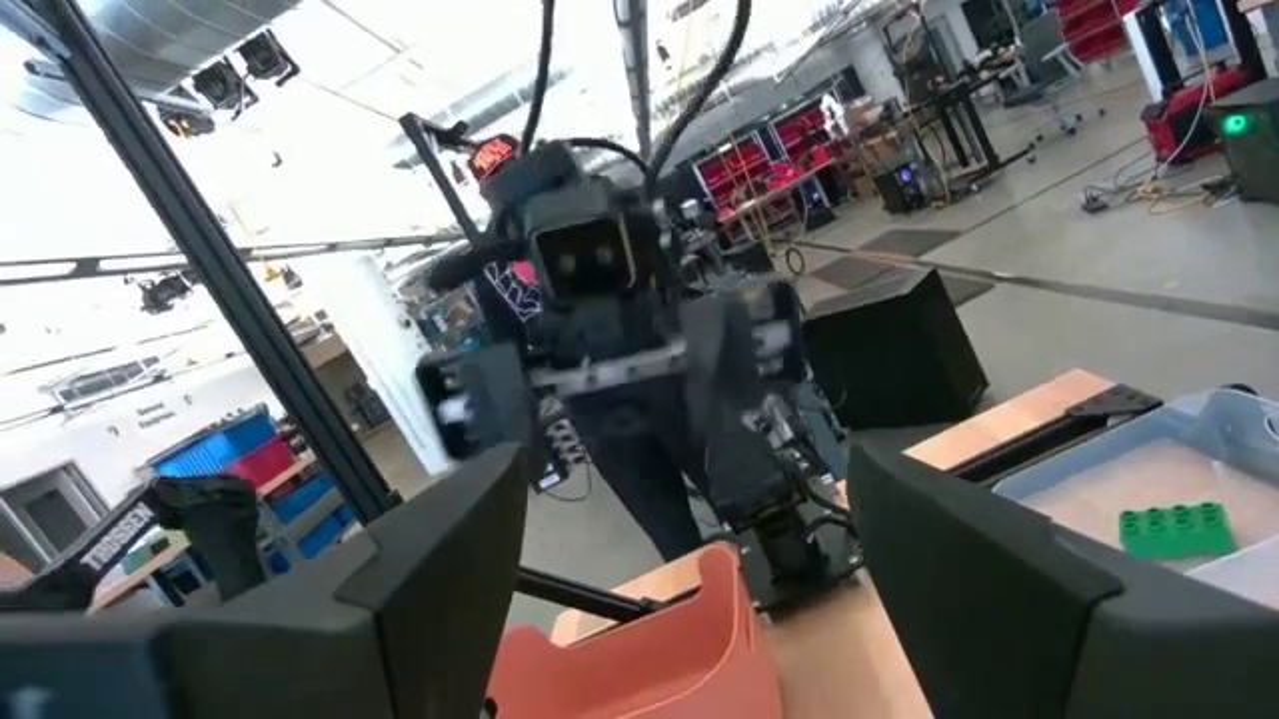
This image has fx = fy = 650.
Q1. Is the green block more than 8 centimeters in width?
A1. nope

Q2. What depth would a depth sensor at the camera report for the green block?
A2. 46.6 centimeters

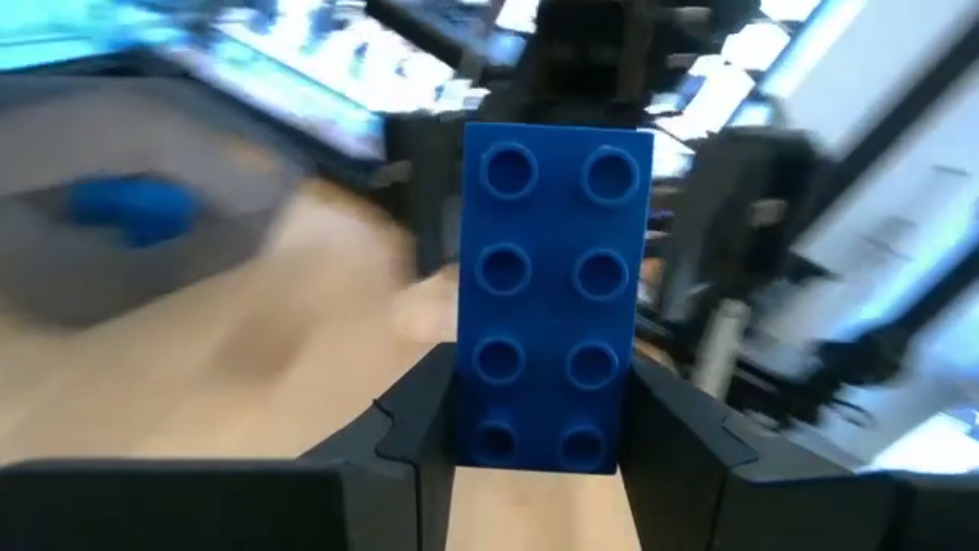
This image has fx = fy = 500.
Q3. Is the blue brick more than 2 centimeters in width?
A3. yep

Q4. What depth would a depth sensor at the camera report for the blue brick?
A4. 8.8 centimeters

